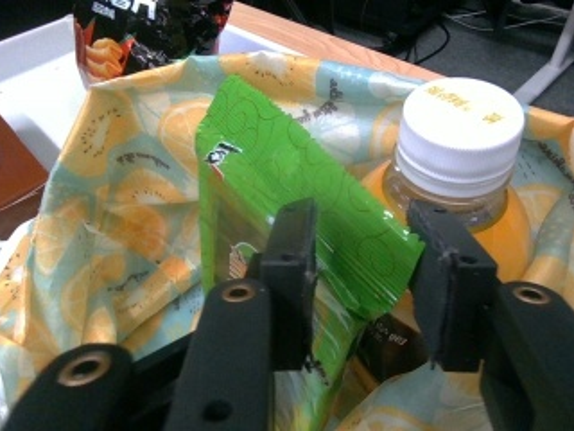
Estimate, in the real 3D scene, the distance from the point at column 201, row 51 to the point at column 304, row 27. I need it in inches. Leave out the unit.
10.9

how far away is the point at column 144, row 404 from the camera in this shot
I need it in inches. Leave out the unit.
2.5

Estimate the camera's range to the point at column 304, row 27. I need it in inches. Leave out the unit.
21.0

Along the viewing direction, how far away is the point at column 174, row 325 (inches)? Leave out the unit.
9.7

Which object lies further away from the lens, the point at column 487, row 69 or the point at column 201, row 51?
point at column 487, row 69

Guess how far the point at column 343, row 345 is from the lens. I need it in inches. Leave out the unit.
3.7

